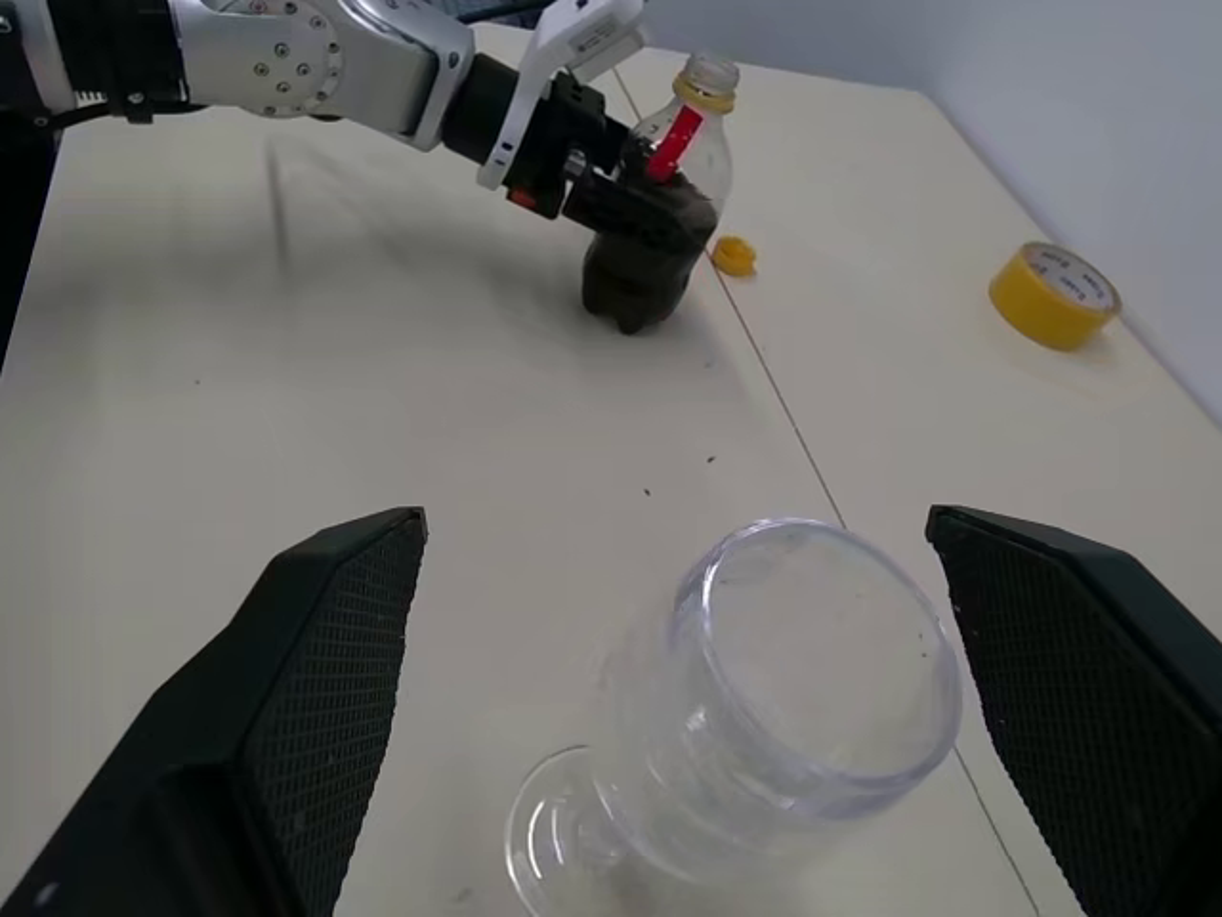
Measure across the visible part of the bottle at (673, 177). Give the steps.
Actual span ~ 15.4 cm
Edges: (621, 332), (714, 57)
Span in pixels = sqrt((714 - 621)**2 + (332 - 57)**2) = 290 px
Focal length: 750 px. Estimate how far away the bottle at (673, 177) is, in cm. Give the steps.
Distance = focal length * actual span / span in pixels = 750 * 15.4 / 290 = 39.8 cm
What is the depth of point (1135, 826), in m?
0.064
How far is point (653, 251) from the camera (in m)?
0.407
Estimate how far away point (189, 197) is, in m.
0.421
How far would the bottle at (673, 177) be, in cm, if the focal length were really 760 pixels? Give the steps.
Distance = focal length * actual span / span in pixels = 760 * 15.4 / 290 = 40.4 cm
